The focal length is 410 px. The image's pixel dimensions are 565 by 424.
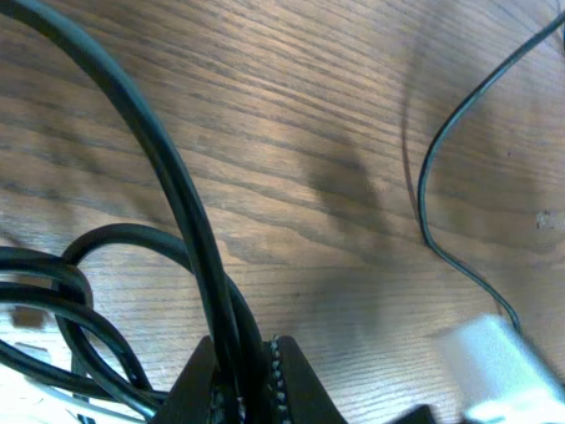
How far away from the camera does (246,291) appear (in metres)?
0.209

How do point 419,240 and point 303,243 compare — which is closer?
point 303,243

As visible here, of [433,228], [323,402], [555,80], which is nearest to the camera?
[323,402]

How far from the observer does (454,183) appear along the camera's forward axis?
12.02 inches

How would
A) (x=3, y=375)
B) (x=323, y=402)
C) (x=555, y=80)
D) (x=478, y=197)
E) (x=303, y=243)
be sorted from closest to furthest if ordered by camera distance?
(x=323, y=402) → (x=3, y=375) → (x=303, y=243) → (x=478, y=197) → (x=555, y=80)

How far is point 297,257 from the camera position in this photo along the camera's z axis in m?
0.227

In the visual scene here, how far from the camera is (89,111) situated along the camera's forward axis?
158 millimetres

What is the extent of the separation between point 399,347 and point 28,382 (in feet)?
0.748

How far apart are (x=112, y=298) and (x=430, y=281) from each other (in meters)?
0.222

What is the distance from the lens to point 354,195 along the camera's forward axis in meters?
0.248

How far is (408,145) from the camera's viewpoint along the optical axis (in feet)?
0.892

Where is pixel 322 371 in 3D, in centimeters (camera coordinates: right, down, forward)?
(2.4, 9.6, 24.5)

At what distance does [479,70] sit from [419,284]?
0.165 meters

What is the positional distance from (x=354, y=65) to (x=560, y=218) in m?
0.298

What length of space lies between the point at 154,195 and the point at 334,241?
0.112 meters

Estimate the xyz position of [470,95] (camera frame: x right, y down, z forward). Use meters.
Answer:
(0.137, -0.085, 0.308)

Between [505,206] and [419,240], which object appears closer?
[419,240]

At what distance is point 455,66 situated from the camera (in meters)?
0.294

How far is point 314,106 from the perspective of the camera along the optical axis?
0.225 metres

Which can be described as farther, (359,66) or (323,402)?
(359,66)

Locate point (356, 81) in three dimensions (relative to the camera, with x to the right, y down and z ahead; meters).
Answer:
(0.042, -0.076, 0.241)

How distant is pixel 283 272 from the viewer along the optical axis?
22.2 cm

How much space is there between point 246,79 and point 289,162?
4.9 centimetres
